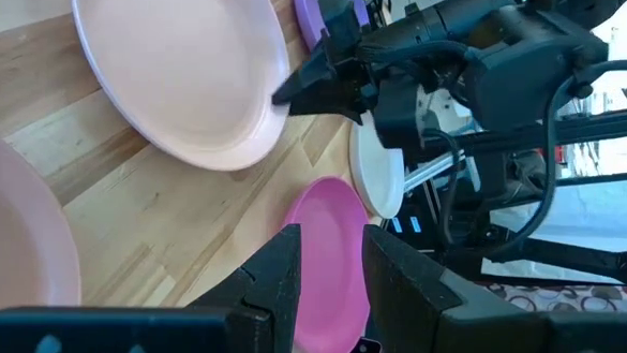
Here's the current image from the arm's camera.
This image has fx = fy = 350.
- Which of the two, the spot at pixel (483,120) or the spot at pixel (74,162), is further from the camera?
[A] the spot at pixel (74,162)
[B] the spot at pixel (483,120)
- B
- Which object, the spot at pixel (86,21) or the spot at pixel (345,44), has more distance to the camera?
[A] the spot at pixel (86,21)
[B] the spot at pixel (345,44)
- B
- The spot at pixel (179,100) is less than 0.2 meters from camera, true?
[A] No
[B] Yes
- A
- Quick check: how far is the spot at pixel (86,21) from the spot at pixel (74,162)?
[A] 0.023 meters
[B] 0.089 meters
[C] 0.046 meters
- B
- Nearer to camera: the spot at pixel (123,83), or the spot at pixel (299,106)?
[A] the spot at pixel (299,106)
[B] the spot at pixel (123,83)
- B
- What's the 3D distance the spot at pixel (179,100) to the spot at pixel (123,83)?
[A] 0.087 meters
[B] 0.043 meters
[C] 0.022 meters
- B
